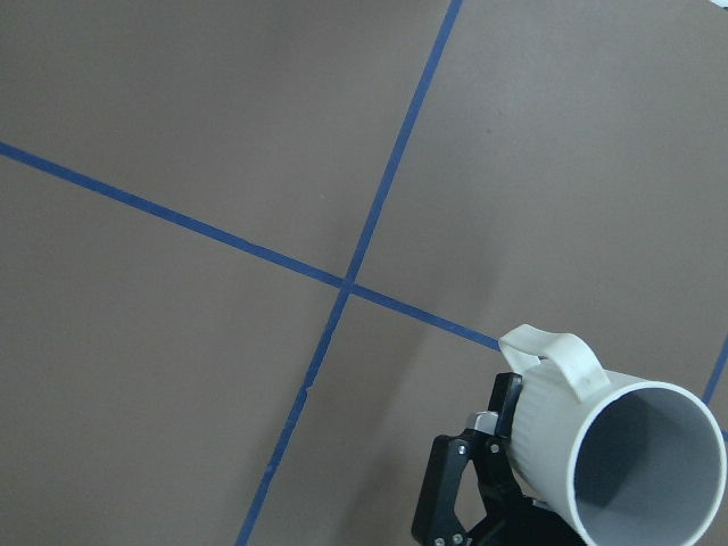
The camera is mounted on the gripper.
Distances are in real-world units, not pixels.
The point at (320, 66) and the point at (196, 85) sit about 0.11 m from each other.
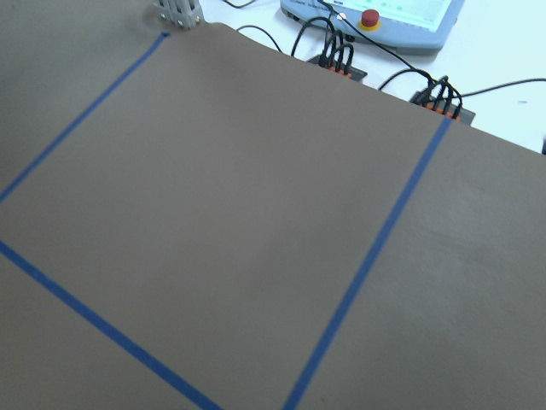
The point at (146, 371) and the point at (87, 45) sit about 0.47 m from each other.
